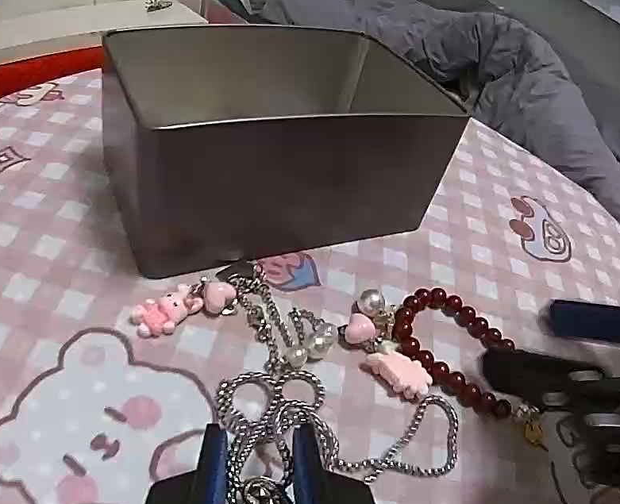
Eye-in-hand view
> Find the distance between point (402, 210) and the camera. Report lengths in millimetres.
226
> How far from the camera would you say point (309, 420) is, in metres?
0.154
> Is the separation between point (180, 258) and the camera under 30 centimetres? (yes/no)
Yes.
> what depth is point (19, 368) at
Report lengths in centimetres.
13.9
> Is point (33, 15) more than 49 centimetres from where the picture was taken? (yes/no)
Yes.
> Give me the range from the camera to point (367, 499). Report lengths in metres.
0.087
